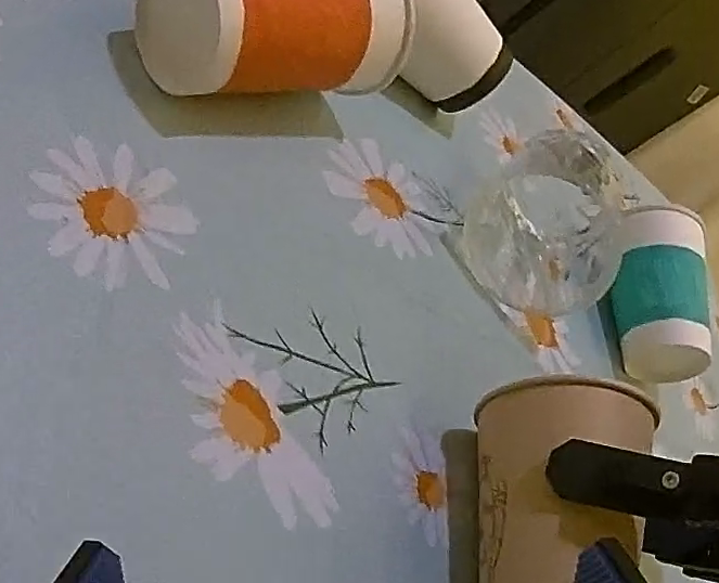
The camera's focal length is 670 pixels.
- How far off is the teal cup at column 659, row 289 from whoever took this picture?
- 0.365 m
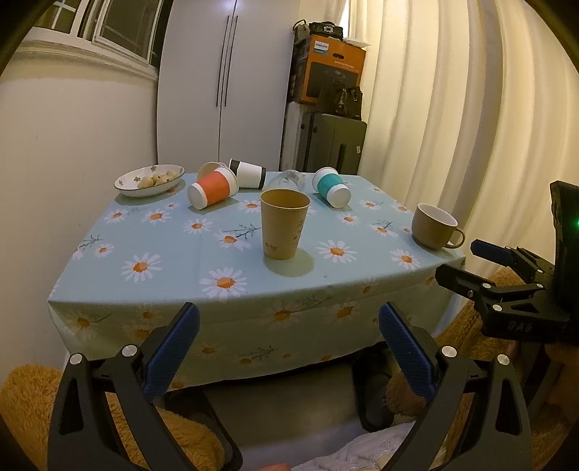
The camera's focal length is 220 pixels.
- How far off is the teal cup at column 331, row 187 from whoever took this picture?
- 0.497 m
